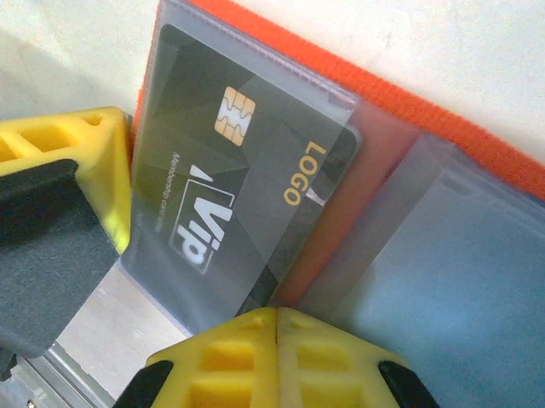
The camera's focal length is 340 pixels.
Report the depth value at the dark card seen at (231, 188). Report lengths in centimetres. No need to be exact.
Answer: 9
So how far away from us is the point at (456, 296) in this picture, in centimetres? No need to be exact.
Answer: 7
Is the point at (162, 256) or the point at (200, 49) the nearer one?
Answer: point at (200, 49)
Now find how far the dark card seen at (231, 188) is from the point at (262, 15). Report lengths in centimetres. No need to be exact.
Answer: 4
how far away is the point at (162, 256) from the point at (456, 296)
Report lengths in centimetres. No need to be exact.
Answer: 9
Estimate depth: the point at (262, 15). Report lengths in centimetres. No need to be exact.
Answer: 7
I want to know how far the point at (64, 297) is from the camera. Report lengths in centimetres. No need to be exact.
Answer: 9
